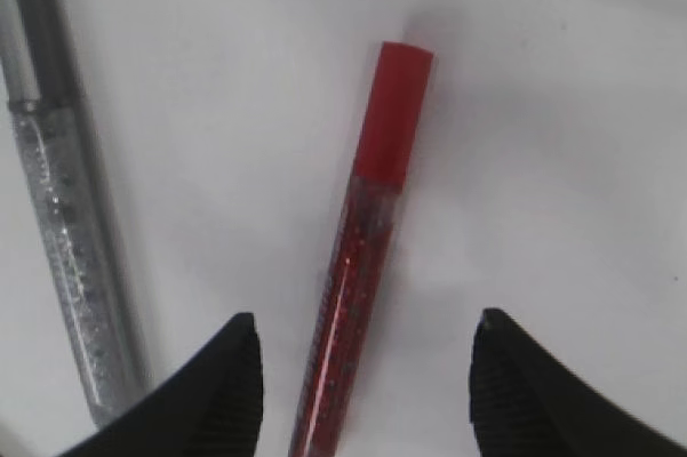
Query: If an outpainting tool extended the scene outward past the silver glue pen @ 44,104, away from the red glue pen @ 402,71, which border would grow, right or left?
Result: left
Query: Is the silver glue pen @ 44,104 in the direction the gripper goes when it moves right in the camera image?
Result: no
